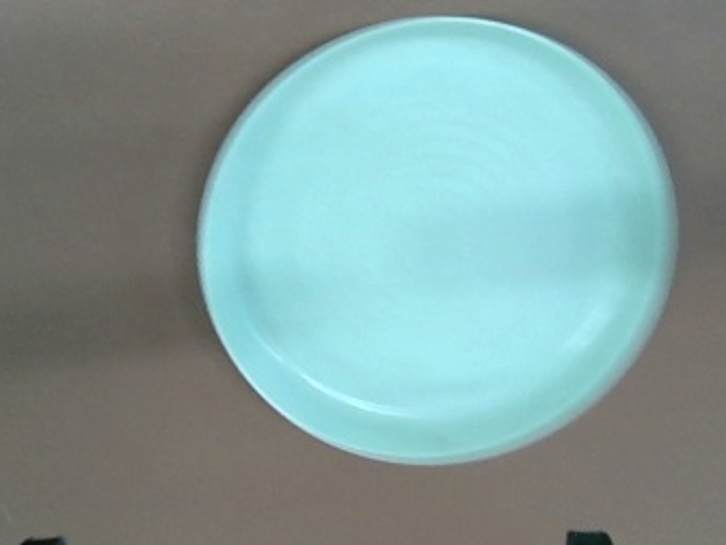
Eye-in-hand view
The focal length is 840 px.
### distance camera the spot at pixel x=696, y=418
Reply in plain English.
The camera sees the spot at pixel x=696, y=418 at a depth of 389 mm.

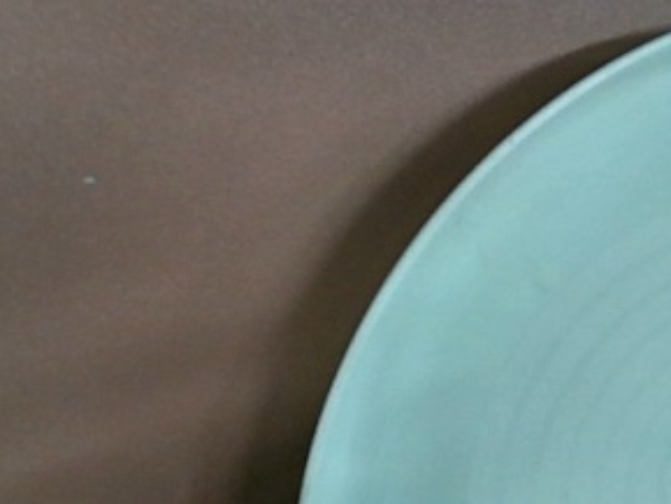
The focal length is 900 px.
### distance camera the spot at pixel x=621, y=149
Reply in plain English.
The camera sees the spot at pixel x=621, y=149 at a depth of 152 mm.

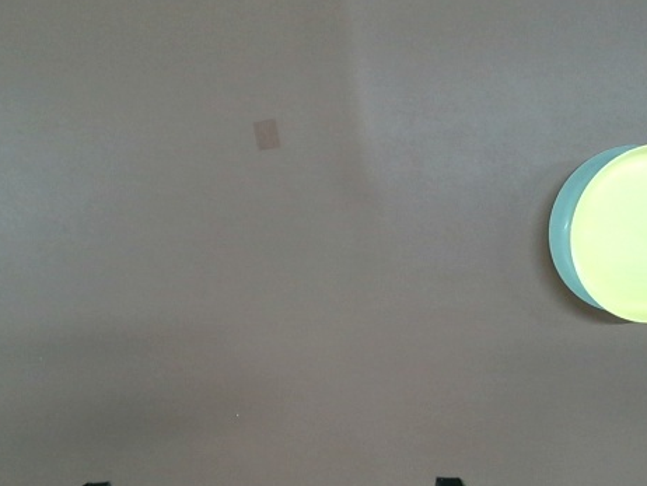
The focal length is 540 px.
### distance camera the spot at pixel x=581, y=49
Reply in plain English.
The camera sees the spot at pixel x=581, y=49 at a depth of 585 mm.

